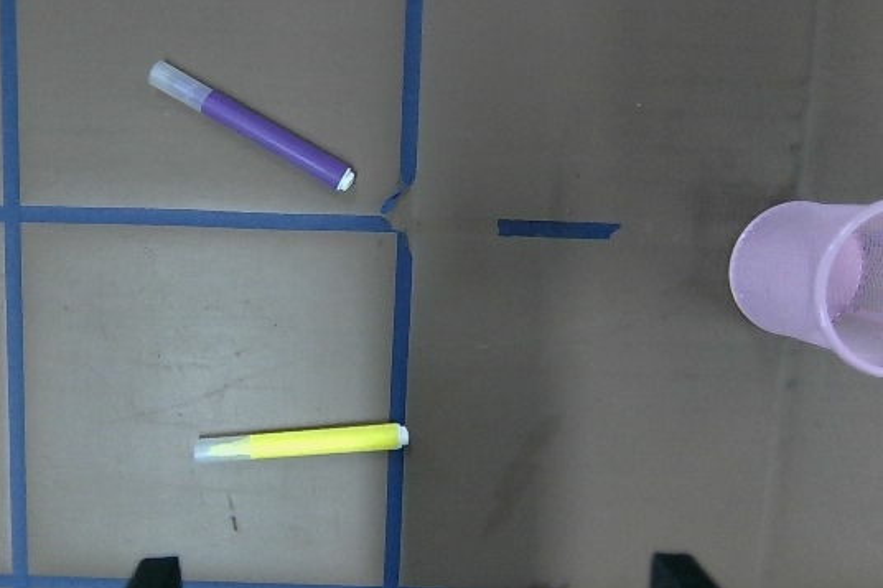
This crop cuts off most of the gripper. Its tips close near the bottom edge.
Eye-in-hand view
**Question:** What tool-frame translation puts the tip on the purple pen @ (251, 127) (mm)? A rough figure will do.
**Answer:** I can touch the purple pen @ (251, 127) with my fingertips by moving 77 mm to the left, 122 mm up and 303 mm forward.

